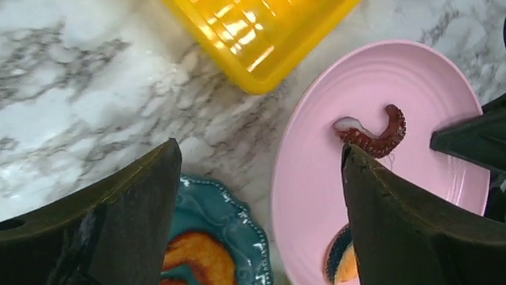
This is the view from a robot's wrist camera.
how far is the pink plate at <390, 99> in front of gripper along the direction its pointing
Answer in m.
Approx. 0.109 m
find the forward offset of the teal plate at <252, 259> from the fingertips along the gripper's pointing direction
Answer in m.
Approx. 0.041 m
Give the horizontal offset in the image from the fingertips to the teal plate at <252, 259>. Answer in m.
Left: 0.015 m
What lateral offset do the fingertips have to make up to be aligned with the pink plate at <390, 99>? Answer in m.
Right: 0.095 m
